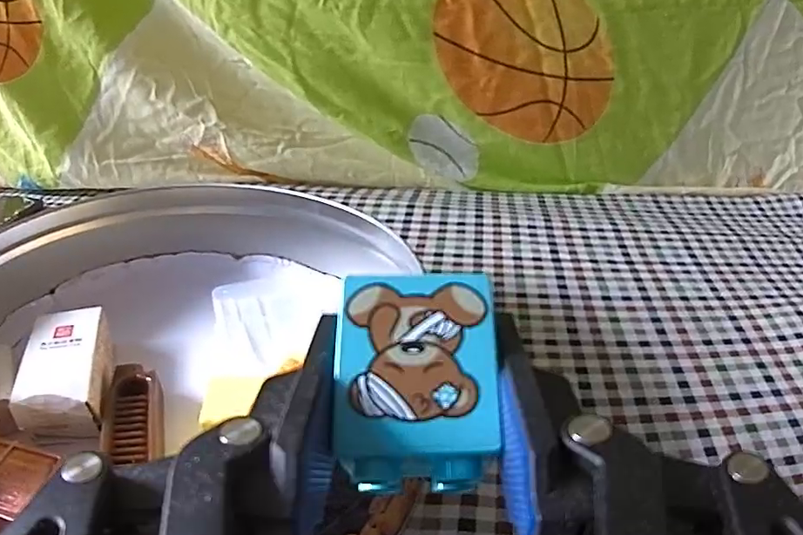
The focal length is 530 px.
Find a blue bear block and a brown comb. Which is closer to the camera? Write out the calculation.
Blue bear block: at (417, 341), depth ≈ 10.0 cm
Brown comb: at (131, 423), depth ≈ 18.6 cm
Depths: 10.0 < 18.6
Closer: blue bear block
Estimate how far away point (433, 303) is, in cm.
10.5
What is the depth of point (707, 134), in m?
0.445
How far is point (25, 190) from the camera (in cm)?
46.1
